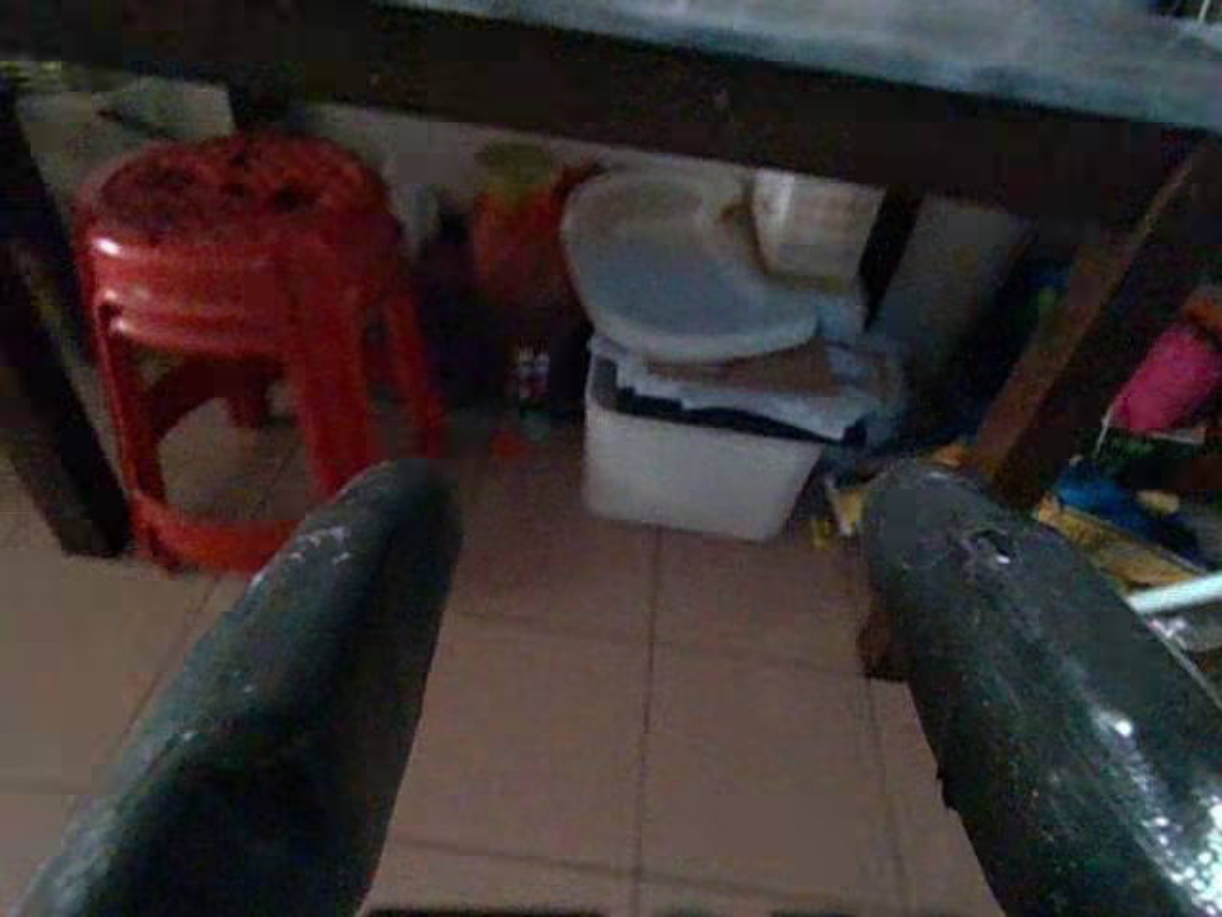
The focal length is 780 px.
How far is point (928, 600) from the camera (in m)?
0.08
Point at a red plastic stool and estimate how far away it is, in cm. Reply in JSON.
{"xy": [243, 256], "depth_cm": 63.1}
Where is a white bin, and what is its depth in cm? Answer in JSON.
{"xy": [655, 472], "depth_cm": 96.0}
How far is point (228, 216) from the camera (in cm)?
66.0
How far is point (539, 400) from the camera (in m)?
1.16
